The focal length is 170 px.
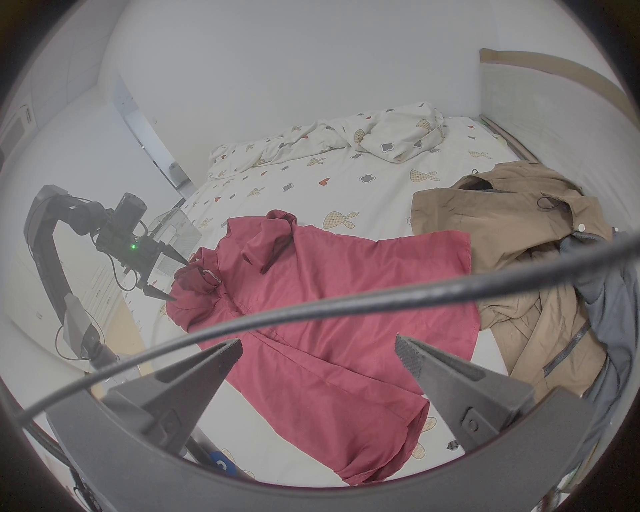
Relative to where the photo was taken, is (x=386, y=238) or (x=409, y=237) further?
(x=386, y=238)

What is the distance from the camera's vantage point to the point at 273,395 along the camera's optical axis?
0.638ft

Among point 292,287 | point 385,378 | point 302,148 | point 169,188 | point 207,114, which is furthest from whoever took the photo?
point 169,188

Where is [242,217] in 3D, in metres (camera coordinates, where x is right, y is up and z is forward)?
(-0.215, 0.111, 0.455)

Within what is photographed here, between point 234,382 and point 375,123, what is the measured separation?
33.04 inches

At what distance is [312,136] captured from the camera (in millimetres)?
739

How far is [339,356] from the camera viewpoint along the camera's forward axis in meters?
0.210

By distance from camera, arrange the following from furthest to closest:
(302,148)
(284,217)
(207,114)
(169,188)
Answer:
(169,188)
(207,114)
(302,148)
(284,217)

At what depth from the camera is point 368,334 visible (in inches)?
8.36

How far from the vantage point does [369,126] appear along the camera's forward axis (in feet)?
1.754

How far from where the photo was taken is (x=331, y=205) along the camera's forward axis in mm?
439

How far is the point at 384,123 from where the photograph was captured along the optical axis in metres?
0.502

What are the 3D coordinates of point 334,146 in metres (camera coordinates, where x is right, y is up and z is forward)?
(0.065, 0.484, 0.677)

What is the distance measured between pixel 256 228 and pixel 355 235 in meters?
0.242

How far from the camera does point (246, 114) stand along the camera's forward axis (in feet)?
3.306

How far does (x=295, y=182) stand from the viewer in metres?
0.597

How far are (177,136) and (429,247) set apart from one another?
2501 mm

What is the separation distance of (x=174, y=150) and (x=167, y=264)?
2158 millimetres

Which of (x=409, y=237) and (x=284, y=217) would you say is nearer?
(x=409, y=237)

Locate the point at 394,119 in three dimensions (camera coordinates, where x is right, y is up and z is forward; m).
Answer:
(0.268, 0.489, 0.484)

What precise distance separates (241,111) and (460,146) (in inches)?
55.89

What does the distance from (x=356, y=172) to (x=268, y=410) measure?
0.603 meters

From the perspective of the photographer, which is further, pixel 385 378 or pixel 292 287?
pixel 292 287
